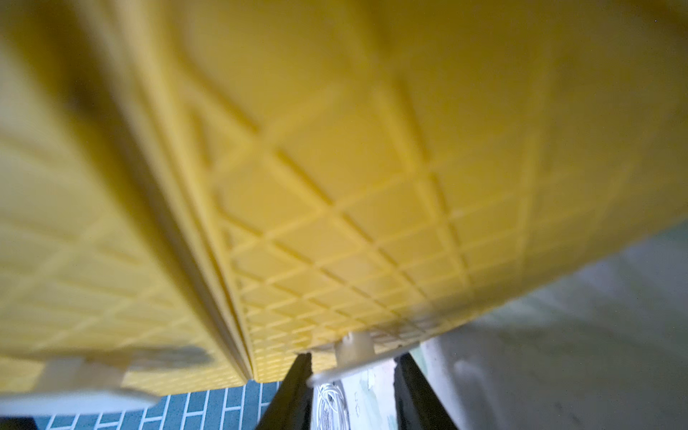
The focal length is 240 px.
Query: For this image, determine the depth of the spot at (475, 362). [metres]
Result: About 0.080 m.
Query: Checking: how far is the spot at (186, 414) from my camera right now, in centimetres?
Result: About 55.3 cm.
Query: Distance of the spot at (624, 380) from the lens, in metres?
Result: About 0.046 m.
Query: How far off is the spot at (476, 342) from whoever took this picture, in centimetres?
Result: About 8.0 cm.
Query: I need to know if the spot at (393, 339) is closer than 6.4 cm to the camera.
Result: No.
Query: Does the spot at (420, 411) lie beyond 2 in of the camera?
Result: Yes.
